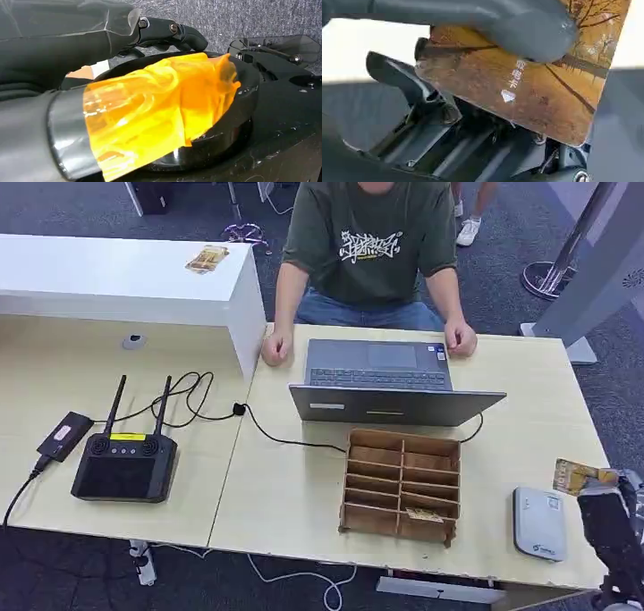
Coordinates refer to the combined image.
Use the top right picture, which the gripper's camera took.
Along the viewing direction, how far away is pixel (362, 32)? It's 0.307 meters away.
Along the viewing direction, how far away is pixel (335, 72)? It's 0.323 meters away.
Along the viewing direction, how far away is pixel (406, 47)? It's 0.331 meters away.
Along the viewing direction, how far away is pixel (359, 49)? It's 0.317 meters away.
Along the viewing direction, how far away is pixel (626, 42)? It's 0.448 meters away.
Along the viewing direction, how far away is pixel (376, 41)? It's 0.317 meters away.
